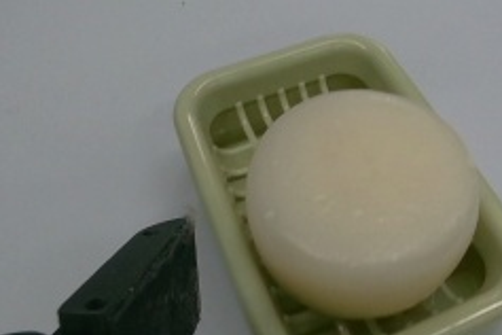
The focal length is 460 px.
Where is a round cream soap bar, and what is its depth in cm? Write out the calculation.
Location: (363, 198)
Opposite edges: (246, 203), (479, 203)
Span in pixels = 479 - 246 = 233 px
Physical span: about 6.7 cm
Distance from the camera = focal length * physical span / span in pixels = 460 * 6.7 / 233 = 13.2 cm
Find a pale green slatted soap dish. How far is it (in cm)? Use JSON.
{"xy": [214, 100], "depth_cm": 17.1}
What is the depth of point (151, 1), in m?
0.238
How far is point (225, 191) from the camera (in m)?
0.148
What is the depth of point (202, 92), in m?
0.167
